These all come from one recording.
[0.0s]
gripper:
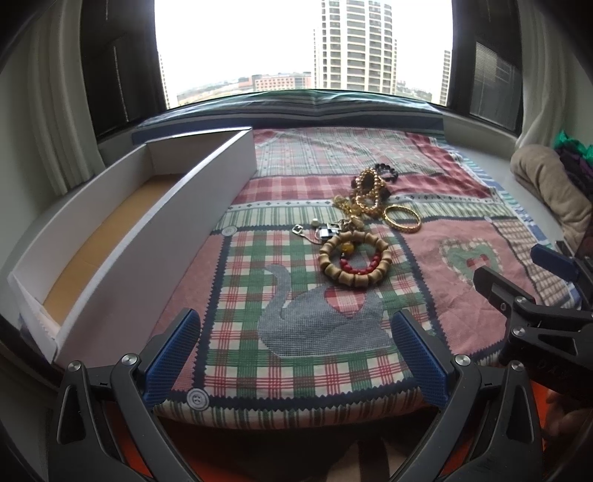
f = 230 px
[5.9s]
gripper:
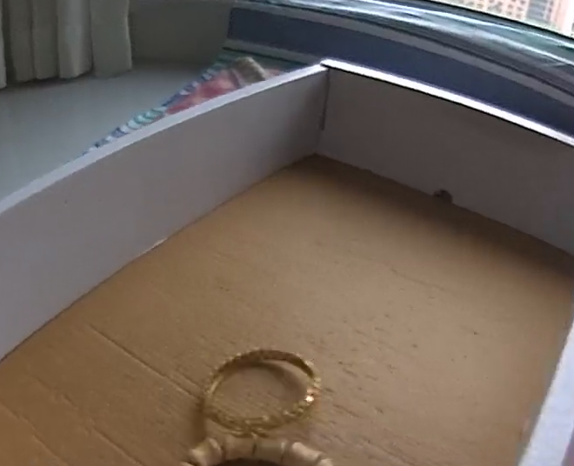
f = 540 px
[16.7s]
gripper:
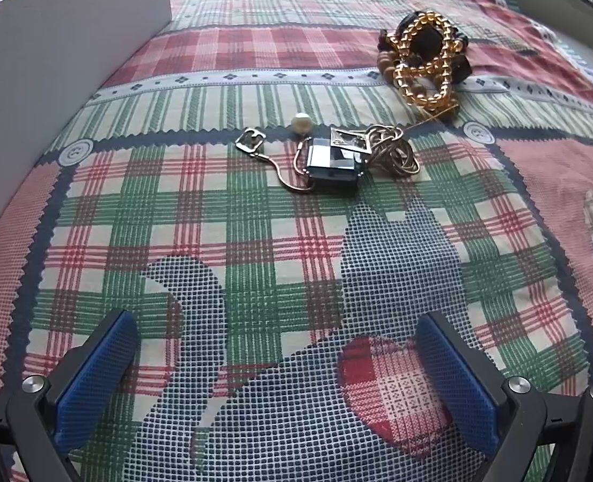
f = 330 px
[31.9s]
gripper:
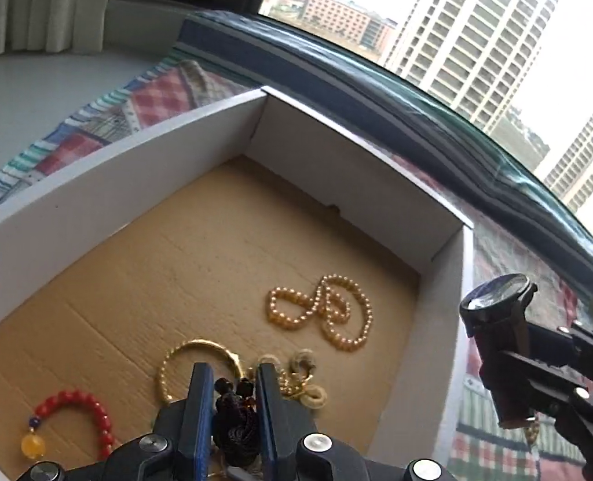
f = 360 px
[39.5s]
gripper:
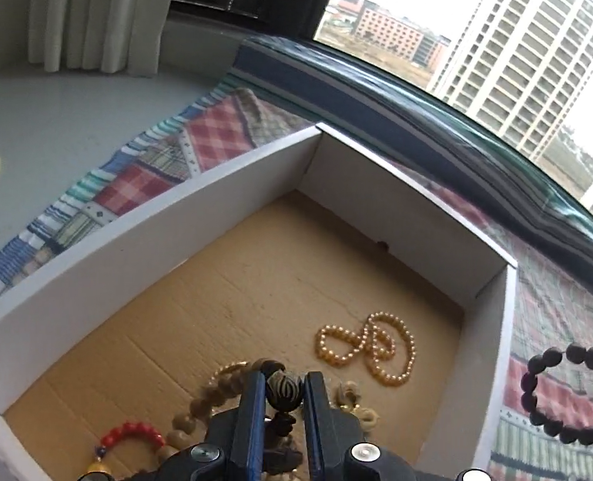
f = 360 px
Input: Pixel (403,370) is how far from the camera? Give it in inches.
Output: 13.4 in
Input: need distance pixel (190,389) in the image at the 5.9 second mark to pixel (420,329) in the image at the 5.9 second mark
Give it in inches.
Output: 6.0 in
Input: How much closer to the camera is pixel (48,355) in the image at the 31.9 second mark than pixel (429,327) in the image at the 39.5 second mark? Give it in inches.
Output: 7.9 in
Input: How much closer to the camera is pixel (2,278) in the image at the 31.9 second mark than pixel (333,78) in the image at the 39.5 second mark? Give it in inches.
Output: 18.2 in
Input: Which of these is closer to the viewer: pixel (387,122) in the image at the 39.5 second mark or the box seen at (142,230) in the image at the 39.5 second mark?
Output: The box seen at (142,230) in the image at the 39.5 second mark
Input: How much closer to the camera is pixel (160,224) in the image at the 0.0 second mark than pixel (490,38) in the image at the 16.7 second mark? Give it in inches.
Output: 3.4 in
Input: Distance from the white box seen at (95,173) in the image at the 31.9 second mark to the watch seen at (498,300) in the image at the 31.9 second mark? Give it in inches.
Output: 10.0 in
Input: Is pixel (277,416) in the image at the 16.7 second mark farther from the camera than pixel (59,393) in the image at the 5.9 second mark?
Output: Nope
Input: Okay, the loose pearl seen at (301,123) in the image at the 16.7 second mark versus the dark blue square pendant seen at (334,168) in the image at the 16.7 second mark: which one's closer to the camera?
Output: The dark blue square pendant
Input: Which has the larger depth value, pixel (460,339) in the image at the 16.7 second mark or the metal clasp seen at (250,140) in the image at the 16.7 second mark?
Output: The metal clasp seen at (250,140) in the image at the 16.7 second mark
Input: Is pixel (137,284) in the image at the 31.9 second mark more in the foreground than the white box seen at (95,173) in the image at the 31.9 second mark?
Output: Nope
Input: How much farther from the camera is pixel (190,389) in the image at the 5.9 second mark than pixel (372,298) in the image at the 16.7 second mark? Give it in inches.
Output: 6.8 in
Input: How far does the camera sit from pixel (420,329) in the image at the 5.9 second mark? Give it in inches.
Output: 13.4 in
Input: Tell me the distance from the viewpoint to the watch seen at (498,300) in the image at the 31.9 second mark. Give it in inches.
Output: 5.4 in
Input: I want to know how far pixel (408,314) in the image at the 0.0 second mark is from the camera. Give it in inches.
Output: 3.8 in
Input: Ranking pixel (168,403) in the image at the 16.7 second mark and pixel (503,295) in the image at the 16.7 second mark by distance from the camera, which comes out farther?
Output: Pixel (503,295) in the image at the 16.7 second mark
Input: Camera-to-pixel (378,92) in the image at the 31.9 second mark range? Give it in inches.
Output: 24.9 in
